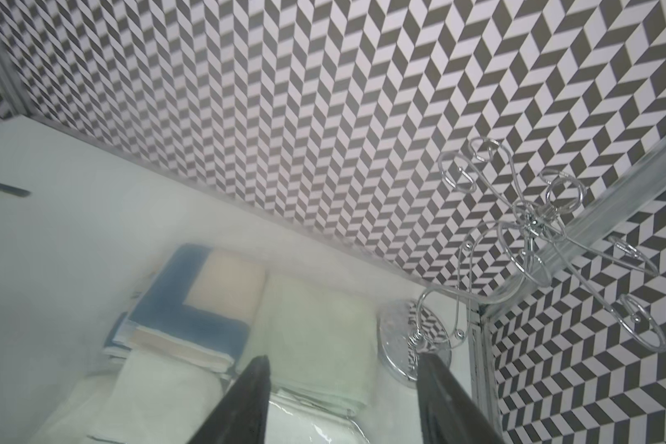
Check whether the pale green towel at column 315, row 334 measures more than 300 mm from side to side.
no
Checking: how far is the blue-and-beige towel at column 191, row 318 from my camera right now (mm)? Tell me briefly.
431 mm.
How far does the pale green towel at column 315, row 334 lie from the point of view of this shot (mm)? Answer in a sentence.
It's about 476 mm away.
